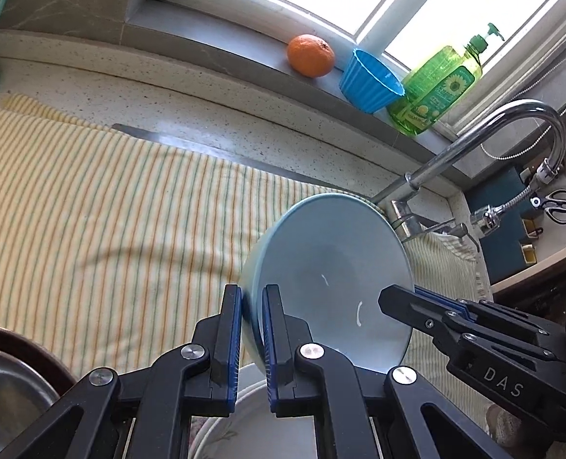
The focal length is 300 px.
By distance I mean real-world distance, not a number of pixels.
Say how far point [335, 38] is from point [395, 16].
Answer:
12.3cm.
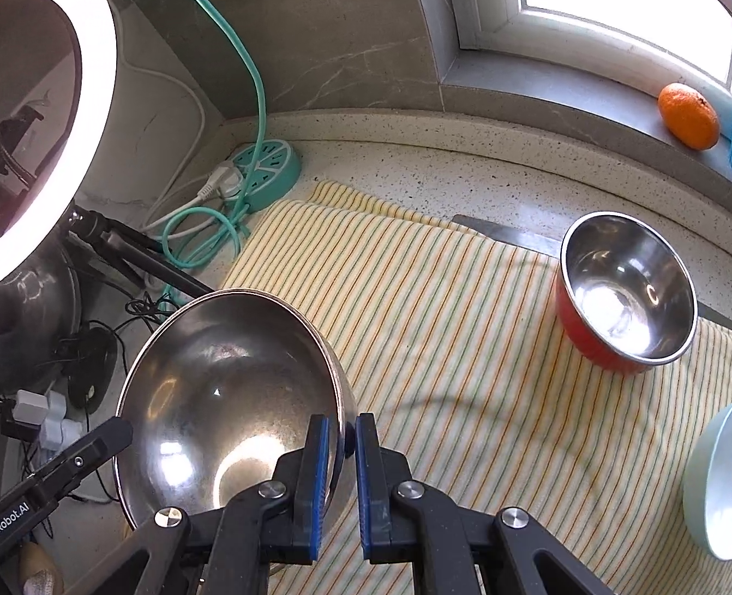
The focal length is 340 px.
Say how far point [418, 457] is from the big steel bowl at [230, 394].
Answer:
12.5cm.
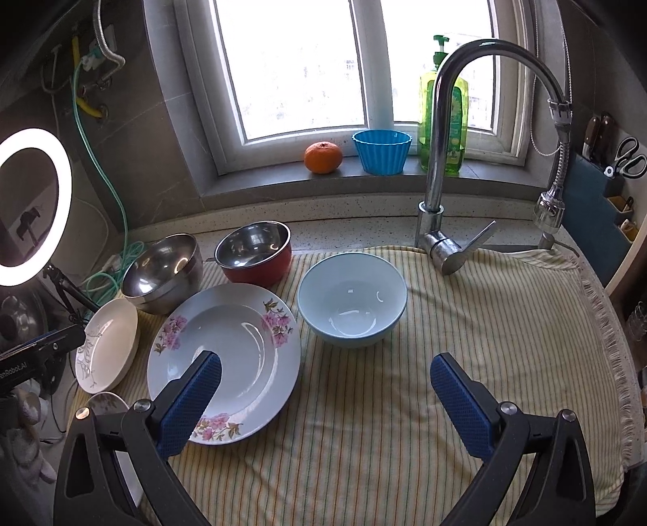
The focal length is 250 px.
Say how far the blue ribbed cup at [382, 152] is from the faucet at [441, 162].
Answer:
14.6cm.
